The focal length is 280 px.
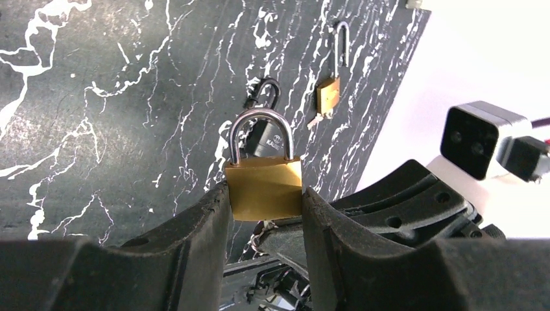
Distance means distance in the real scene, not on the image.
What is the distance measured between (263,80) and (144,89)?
0.15 meters

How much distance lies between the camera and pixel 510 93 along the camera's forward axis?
0.64 metres

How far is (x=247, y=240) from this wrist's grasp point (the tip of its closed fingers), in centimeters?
33.1

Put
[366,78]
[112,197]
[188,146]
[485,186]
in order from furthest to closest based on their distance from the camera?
1. [366,78]
2. [188,146]
3. [112,197]
4. [485,186]

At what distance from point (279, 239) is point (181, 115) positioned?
0.18 meters

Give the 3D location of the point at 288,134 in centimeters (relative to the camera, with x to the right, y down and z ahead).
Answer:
(0.9, -1.1, 13.4)

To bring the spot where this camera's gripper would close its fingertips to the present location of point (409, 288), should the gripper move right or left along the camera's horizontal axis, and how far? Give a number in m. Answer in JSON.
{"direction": "right", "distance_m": 0.025}

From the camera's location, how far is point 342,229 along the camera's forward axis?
3.44 inches

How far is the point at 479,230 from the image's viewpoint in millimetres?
161

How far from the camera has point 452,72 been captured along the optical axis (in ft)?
2.33

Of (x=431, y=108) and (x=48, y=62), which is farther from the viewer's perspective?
(x=431, y=108)

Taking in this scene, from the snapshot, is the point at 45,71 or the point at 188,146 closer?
the point at 45,71

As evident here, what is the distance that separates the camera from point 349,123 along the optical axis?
1.931 ft

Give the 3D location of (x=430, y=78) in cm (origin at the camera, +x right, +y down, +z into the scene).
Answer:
(42.6, -21.1, 73.9)

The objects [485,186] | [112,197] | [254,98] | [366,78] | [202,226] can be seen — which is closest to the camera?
[202,226]

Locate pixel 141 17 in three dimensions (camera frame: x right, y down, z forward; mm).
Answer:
(-104, -114, 225)

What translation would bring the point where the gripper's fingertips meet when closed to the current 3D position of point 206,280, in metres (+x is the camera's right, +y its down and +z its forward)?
(-0.020, 0.025, -0.051)

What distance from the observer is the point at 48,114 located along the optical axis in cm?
20.3

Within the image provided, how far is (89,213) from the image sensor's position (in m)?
0.25

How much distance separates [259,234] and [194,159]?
0.579 ft

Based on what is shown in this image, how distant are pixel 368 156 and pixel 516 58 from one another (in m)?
0.40

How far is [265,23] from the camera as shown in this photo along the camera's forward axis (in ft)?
1.06

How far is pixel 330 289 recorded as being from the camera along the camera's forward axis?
8.3cm

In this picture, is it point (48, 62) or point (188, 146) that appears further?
point (188, 146)

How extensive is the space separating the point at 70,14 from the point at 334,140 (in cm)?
46.3

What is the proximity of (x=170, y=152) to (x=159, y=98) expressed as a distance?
0.06m

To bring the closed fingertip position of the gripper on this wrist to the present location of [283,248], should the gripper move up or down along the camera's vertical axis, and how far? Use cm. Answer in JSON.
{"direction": "down", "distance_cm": 3.5}
